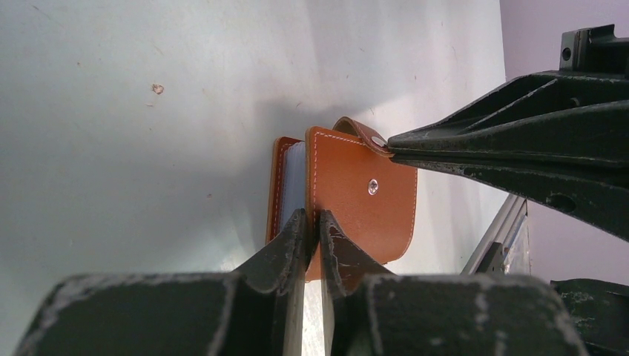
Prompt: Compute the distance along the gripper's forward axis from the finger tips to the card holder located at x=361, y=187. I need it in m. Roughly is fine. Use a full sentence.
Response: Depth-wise, along the approach, the card holder located at x=361, y=187 lies in front of the fingers by 0.02 metres.

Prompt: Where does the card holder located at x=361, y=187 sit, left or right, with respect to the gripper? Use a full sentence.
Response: To bring the tool in line with the card holder located at x=361, y=187, nudge it right.

